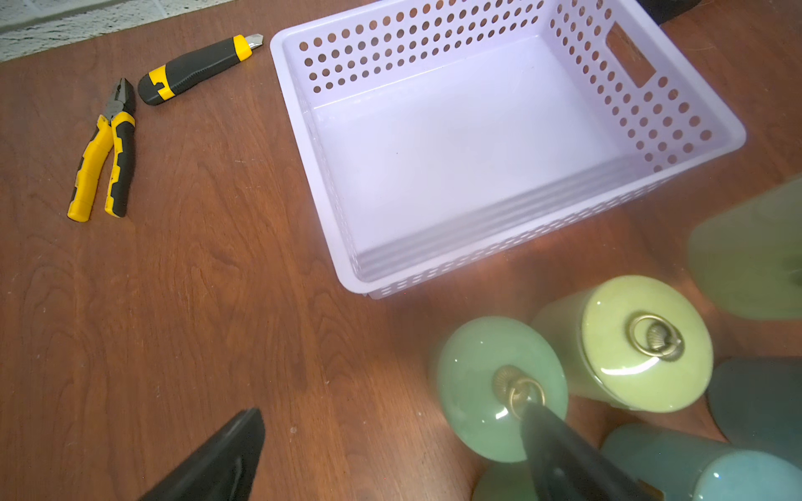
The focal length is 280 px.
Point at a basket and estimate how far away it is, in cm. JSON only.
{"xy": [477, 126], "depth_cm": 32.7}
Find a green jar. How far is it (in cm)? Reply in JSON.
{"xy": [494, 353], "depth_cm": 17.1}
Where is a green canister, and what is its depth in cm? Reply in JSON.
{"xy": [628, 336], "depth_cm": 17.0}
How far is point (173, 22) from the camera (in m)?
0.394
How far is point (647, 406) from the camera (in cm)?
16.7
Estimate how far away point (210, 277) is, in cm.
28.5
